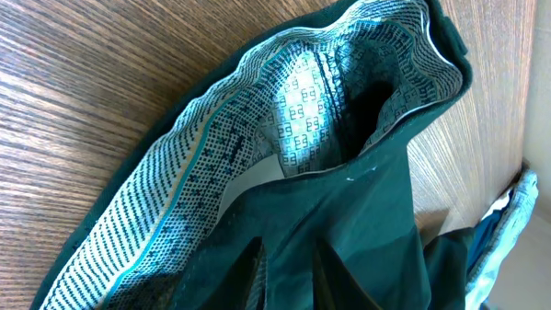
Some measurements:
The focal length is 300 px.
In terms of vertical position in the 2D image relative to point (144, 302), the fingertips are further up.
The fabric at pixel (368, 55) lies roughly 7.7 cm from the fingertips.
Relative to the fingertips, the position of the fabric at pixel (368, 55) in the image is higher.
